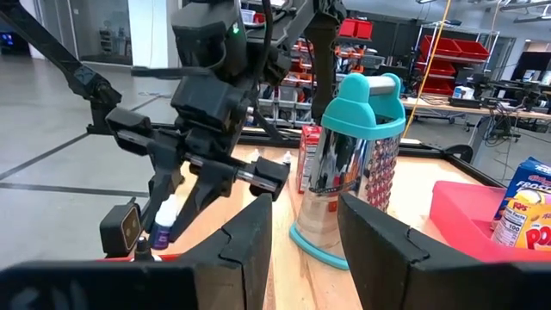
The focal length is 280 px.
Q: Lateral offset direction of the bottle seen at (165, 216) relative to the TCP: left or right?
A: Left
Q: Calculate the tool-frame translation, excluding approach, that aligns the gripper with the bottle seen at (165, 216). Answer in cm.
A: Left: 10.7 centimetres, down: 7.9 centimetres
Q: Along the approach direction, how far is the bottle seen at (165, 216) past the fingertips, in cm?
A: 11.2 centimetres
